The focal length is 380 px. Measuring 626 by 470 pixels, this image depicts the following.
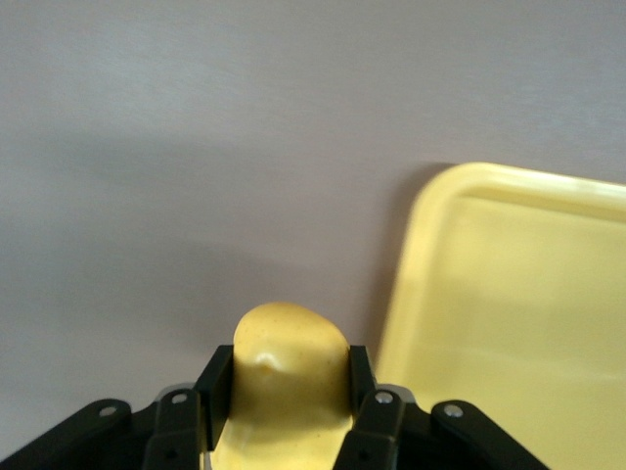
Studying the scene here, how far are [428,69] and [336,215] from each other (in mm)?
113

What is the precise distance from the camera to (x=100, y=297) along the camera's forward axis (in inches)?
12.65

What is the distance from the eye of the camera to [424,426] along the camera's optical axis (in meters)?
0.11

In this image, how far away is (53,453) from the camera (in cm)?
9.1

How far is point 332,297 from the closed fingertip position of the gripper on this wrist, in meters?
0.13

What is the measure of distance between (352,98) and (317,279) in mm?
132

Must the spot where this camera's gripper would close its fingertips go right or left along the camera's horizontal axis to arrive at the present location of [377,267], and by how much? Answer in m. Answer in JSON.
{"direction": "right", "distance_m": 0.055}

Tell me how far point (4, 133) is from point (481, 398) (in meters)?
0.43

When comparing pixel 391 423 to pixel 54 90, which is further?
pixel 54 90

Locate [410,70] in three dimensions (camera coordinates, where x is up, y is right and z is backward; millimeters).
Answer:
(108, 60, -241)

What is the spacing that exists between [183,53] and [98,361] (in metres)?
0.27

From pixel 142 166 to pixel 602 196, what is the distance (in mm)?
316

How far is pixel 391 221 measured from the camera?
0.889 feet

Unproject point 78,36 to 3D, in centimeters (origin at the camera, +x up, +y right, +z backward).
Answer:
(14.4, -16.9, -26.7)

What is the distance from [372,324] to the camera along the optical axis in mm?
293

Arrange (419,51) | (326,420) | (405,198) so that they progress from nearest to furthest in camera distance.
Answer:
(326,420)
(419,51)
(405,198)

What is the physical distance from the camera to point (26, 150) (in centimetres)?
29.6

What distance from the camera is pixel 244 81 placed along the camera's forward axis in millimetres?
259

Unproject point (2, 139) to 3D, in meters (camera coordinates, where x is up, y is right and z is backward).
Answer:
(0.079, -0.247, -0.297)

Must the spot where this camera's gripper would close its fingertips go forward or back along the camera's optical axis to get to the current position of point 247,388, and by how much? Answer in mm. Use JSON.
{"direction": "back", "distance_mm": 25}

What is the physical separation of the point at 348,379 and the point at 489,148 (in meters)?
0.18

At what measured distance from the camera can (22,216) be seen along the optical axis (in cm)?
31.2

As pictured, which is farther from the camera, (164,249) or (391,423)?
(164,249)

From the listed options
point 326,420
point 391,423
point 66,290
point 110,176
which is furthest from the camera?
point 66,290

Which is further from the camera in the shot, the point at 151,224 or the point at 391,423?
the point at 151,224

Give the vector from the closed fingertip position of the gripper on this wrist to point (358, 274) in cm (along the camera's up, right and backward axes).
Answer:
(3.6, 4.2, -11.9)

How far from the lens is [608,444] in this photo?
289mm
